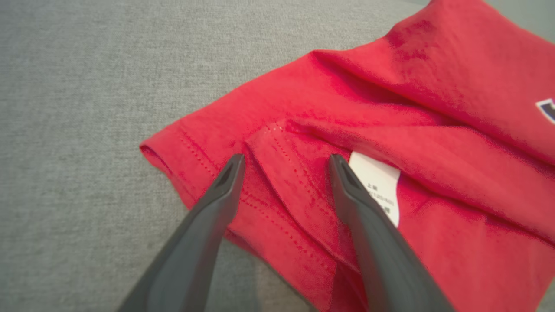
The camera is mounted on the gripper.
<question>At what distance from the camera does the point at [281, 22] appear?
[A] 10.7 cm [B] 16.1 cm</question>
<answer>B</answer>
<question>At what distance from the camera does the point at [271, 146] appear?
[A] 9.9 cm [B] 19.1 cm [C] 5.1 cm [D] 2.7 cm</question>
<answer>A</answer>
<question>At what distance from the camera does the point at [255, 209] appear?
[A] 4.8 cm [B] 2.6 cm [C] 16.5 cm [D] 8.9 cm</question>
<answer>D</answer>
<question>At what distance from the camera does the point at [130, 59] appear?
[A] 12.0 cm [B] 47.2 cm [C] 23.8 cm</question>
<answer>A</answer>
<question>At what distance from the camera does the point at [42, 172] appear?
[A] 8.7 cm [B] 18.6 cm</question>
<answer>A</answer>
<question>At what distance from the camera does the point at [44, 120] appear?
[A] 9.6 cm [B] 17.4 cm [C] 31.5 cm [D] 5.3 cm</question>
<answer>A</answer>
